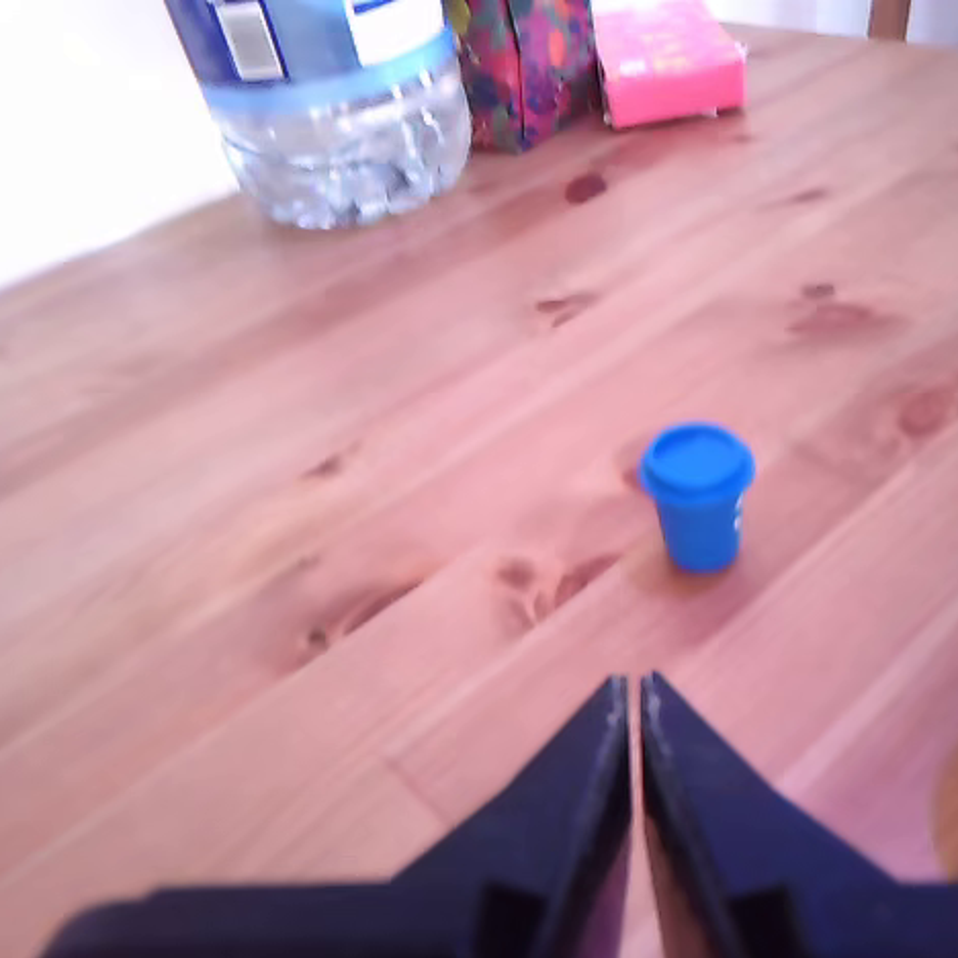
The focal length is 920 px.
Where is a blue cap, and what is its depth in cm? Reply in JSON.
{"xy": [694, 465], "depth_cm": 28.8}
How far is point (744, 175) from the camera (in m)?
0.548
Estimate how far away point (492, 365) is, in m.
0.426
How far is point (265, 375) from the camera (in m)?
0.445
